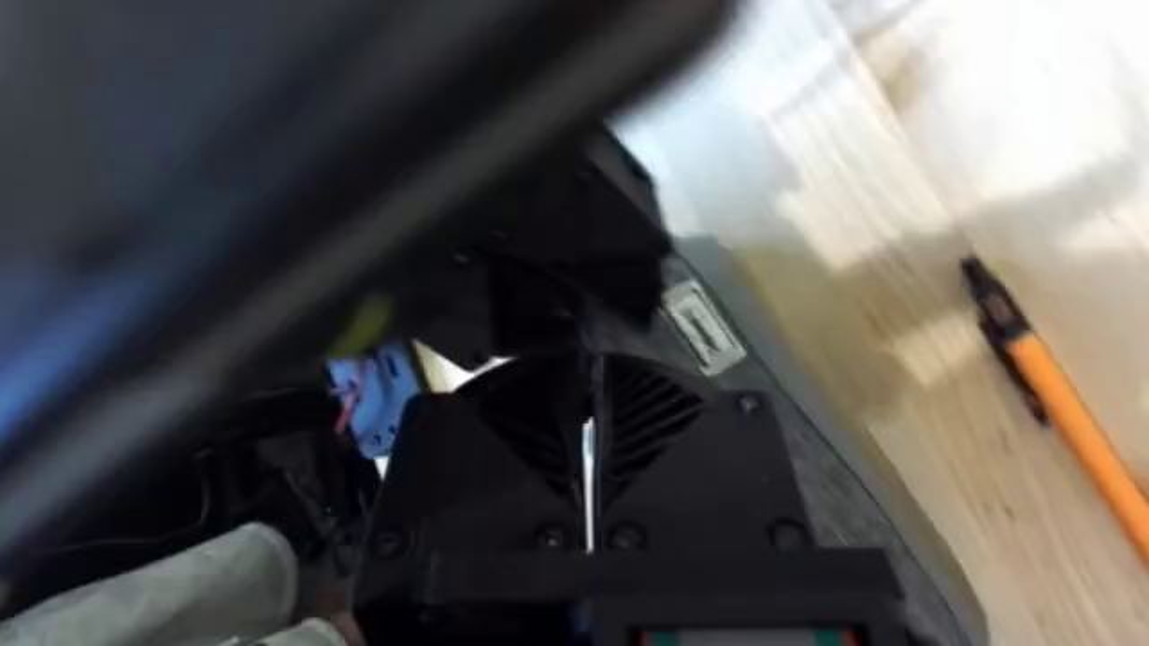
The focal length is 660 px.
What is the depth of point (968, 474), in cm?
25.3
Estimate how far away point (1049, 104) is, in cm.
23.4
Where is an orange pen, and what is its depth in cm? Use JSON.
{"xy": [1054, 404], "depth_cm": 23.1}
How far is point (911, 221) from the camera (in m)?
0.259
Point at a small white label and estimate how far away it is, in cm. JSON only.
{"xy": [688, 305], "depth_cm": 25.4}
